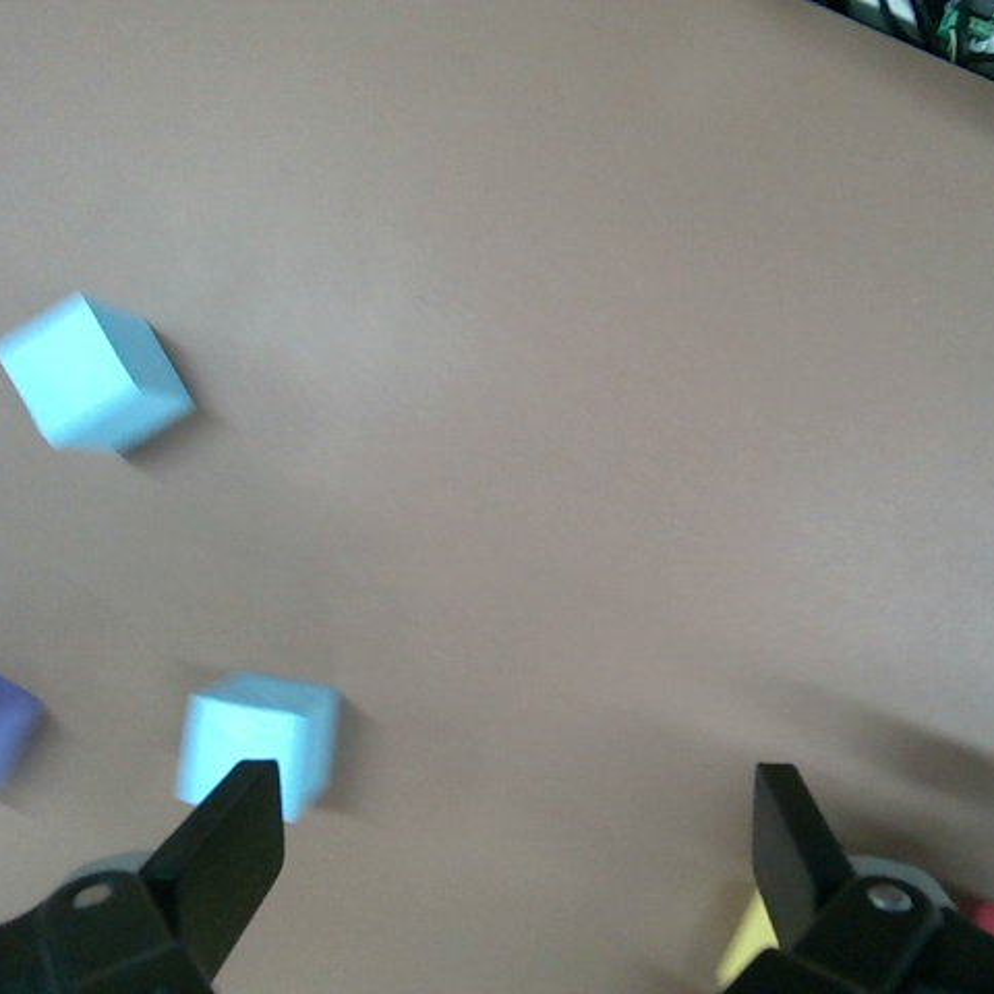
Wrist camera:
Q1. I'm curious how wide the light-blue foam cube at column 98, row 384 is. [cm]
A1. 8.3 centimetres.

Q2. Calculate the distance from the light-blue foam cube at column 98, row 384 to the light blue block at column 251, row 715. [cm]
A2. 19.9 centimetres.

